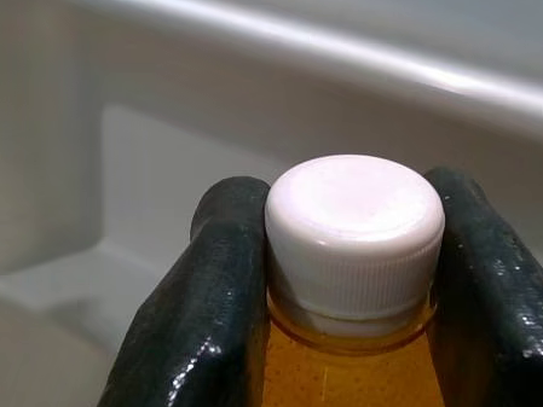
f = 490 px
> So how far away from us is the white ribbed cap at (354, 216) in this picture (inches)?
About 2.9 in.
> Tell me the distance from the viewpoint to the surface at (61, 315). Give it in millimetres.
About 319 mm.
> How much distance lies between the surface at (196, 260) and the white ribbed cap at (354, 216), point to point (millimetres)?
About 24 mm.
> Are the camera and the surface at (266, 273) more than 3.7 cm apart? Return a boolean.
True
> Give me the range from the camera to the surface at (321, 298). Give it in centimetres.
About 7.2 cm.
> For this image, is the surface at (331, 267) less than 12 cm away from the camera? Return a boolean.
True
